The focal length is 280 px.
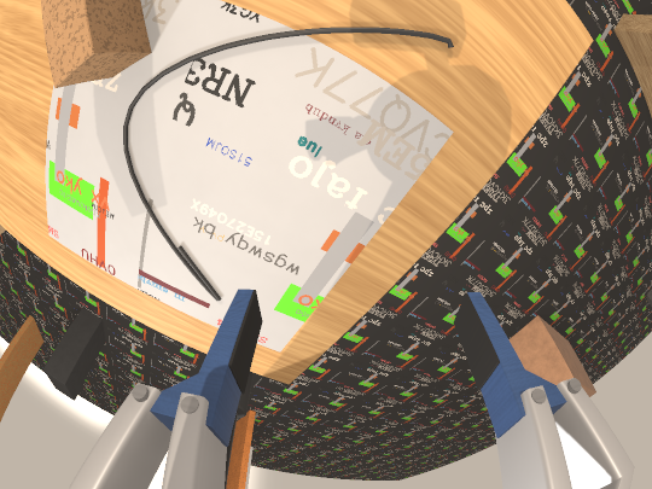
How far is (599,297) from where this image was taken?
1.25 meters

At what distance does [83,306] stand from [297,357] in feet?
6.24

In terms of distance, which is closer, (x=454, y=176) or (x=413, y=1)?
(x=413, y=1)

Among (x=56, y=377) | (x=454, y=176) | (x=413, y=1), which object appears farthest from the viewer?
(x=56, y=377)

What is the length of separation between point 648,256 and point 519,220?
156.7cm

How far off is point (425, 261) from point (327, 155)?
100.4cm

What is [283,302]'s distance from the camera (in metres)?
0.28

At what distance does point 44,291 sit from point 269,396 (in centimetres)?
192.6

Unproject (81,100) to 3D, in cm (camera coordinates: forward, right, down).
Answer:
(16.1, -22.1, -13.2)

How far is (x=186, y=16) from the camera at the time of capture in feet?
0.45

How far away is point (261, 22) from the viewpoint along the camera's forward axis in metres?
0.14

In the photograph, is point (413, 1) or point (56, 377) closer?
point (413, 1)

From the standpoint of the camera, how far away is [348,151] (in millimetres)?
197

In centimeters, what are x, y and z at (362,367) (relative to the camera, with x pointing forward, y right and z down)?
(153.3, 21.4, 72.6)

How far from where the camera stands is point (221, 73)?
6.47 inches

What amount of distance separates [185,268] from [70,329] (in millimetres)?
1824

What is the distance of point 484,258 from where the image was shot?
1094 millimetres

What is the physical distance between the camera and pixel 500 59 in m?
0.15

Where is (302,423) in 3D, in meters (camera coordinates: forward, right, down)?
(2.057, -0.216, 1.525)

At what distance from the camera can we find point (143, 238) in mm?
240

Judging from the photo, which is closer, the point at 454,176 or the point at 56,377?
the point at 454,176

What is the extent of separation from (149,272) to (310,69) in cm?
25.4

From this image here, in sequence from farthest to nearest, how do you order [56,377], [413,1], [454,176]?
[56,377]
[454,176]
[413,1]
